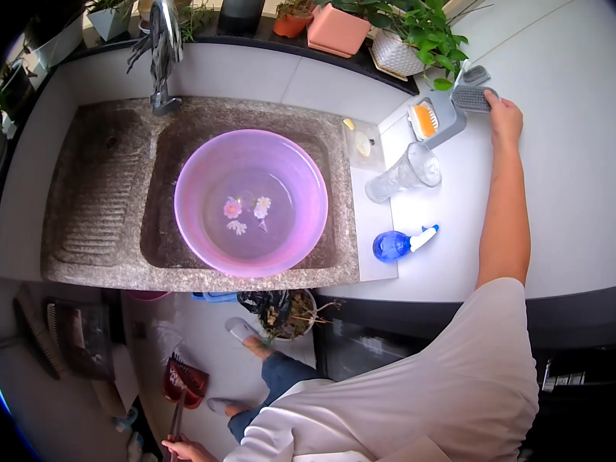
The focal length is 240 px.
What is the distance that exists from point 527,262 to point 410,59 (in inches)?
21.20

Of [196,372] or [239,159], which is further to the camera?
[196,372]

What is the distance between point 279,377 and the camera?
0.62 metres

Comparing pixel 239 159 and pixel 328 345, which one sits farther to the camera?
pixel 328 345

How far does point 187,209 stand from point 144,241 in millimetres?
147

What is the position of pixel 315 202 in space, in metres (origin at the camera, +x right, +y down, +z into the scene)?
(0.019, -0.076, 0.640)

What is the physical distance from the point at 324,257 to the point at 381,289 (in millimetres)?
221

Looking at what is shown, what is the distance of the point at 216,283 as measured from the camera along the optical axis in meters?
0.52

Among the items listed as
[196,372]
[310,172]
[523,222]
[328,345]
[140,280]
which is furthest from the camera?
[328,345]

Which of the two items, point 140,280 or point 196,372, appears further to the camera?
point 196,372

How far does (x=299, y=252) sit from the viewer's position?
0.60 meters

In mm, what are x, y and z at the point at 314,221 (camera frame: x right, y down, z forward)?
(17, -25, 631)

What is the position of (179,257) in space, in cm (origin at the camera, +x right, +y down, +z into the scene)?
(-38.5, 7.7, 63.0)

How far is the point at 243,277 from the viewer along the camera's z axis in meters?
0.53

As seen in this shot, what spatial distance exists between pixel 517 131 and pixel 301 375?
30.22 inches

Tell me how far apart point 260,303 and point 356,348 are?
797 millimetres

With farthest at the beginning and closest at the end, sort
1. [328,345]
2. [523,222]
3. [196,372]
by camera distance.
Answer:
[328,345] > [196,372] > [523,222]

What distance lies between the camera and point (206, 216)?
652 millimetres

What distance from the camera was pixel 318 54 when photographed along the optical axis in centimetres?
46.3

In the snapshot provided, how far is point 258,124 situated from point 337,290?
783mm

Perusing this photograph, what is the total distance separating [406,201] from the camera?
660 millimetres

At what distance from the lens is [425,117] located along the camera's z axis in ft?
1.77

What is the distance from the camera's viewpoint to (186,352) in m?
1.04
